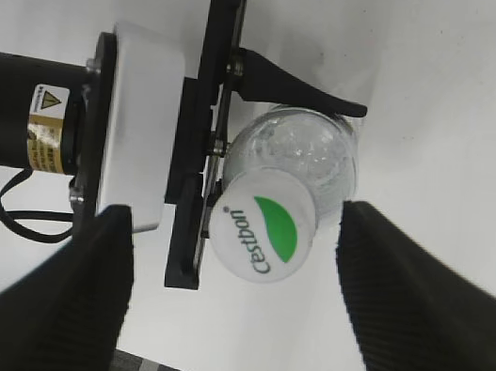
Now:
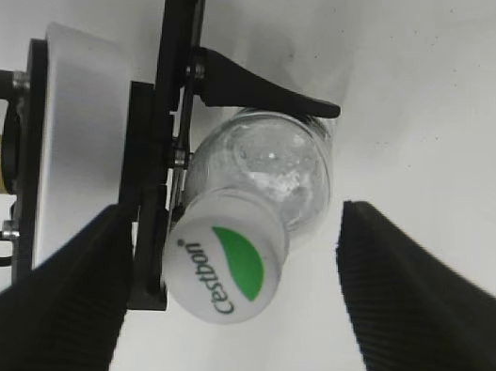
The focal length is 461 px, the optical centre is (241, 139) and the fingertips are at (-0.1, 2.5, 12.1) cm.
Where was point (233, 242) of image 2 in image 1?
[272, 210]
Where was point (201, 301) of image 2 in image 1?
[242, 261]
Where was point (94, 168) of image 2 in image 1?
[151, 145]
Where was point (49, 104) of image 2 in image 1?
[116, 90]
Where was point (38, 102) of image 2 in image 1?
[106, 88]
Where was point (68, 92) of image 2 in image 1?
[133, 80]
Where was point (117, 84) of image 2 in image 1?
[174, 75]
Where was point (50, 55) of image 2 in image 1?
[119, 47]
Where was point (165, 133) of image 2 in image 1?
[205, 125]
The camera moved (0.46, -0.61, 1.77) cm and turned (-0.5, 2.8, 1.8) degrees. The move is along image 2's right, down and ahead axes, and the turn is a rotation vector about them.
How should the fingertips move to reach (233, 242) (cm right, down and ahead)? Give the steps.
Same point in image 1: (272, 210)
Lens distortion: small
With the camera's turn undone = (272, 210) rotated by (0.5, -2.8, -1.8) degrees = (252, 205)
Disparity in y = 205 - 242 = -37 px
Pixels from centre = 205 - 139 = 66 px
Depth = (focal length * move down - pixels from centre * move ahead) / disparity = (461 * (-0.61) - 66 * 1.77) / (-37) = (-281.21 - 116.82) / (-37) = -398.03 / (-37) = 10.8 cm
Right of the camera = (x - centre x) * depth / focal length = (233 - 241) * 10.8 / 461 = -0.2 cm
Down from the camera = (y - centre y) * depth / focal length = (242 - 139) * 10.8 / 461 = 2.4 cm
Offset = (right, down, depth) - fingertips = (-0.2, 2.4, 10.8) - (-0.1, 2.5, 12.1) = (-0.1, -0.1, -1.3) cm
Would the fingertips close on that exact spot? yes
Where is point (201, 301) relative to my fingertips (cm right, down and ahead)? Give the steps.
Same point in image 1: (242, 261)
Lens distortion: small
With the camera's turn undone = (242, 261) rotated by (0.5, -2.8, -1.8) degrees = (223, 257)
Disparity in y = 257 - 301 = -44 px
Pixels from centre = 257 - 139 = 118 px
Depth = (focal length * move down - pixels from centre * move ahead) / disparity = (461 * (-0.61) - 118 * 1.77) / (-44) = (-281.21 - 208.86) / (-44) = -490.07 / (-44) = 11.1 cm
Right of the camera = (x - centre x) * depth / focal length = (201 - 241) * 11.1 / 461 = -1.0 cm
Down from the camera = (y - centre y) * depth / focal length = (301 - 139) * 11.1 / 461 = 3.9 cm
Offset = (right, down, depth) - fingertips = (-1.0, 3.9, 11.1) - (-0.1, 2.5, 12.1) = (-0.9, 1.4, -1.0) cm
Would the fingertips close on that exact spot? yes
